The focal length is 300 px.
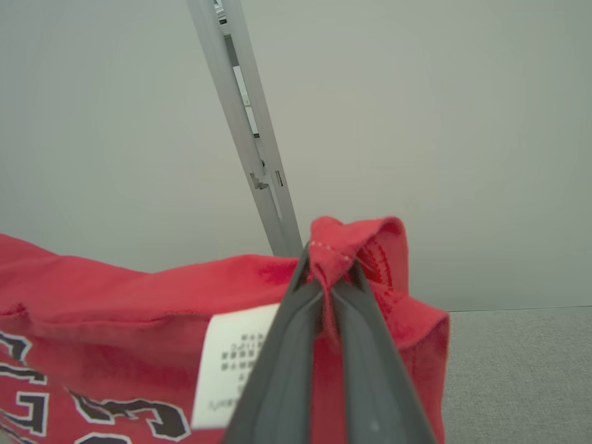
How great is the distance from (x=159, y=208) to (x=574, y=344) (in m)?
0.79

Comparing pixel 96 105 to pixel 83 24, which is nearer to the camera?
pixel 83 24

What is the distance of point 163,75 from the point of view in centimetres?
56.3

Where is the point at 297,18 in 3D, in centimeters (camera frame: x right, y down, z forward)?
(0.3, -32.0, 47.4)

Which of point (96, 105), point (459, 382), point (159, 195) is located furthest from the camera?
point (159, 195)

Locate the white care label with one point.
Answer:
(237, 364)

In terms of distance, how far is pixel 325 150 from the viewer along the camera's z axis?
1.898 ft

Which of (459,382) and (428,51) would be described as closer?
(459,382)

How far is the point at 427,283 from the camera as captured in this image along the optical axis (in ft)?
2.29

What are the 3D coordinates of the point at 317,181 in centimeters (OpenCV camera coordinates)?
(4.4, -8.1, 61.6)

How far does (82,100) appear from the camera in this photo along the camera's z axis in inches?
24.39

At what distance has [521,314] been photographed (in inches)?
15.62

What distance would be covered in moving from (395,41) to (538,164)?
1.115ft

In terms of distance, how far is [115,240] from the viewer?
81.0 cm

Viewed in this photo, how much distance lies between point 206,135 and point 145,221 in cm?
29.3

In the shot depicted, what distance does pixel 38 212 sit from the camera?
2.654 feet

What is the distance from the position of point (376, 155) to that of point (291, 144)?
16.2 cm

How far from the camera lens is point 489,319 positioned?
39.8 centimetres
